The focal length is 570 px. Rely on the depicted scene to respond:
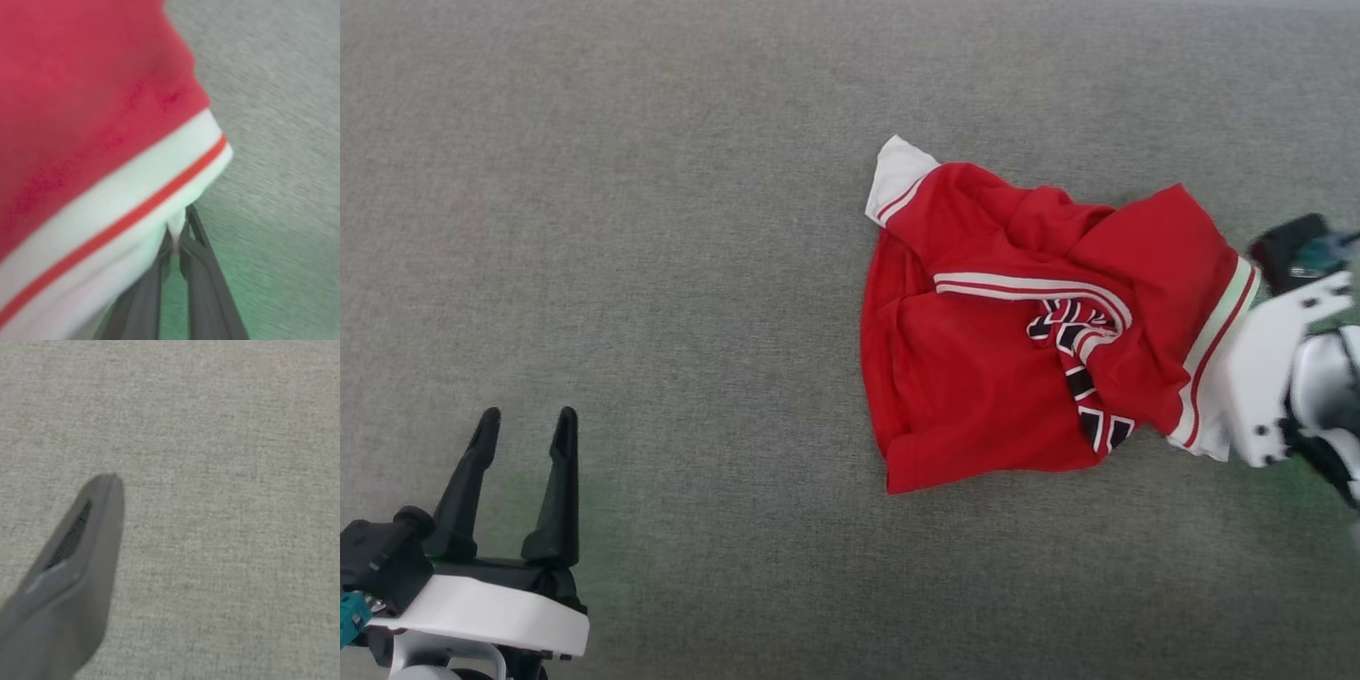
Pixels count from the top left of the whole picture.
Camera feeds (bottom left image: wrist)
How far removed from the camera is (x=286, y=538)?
0.207 metres

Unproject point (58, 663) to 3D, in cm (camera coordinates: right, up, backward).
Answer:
(-1.4, -1.9, -8.0)

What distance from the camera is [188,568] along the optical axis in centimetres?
20.0

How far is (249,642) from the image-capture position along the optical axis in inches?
7.29

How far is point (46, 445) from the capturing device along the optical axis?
0.235 m

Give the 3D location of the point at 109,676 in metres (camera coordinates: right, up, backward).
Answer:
(-0.017, -0.047, -0.180)

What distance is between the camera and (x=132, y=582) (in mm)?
197

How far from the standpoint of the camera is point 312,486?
0.222 metres

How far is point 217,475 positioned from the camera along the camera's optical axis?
225 mm

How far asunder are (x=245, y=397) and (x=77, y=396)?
0.247 feet

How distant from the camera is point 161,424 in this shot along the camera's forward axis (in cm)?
24.4

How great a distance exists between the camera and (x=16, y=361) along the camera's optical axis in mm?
273

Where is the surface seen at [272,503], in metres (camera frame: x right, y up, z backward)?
(0.039, 0.002, -0.217)
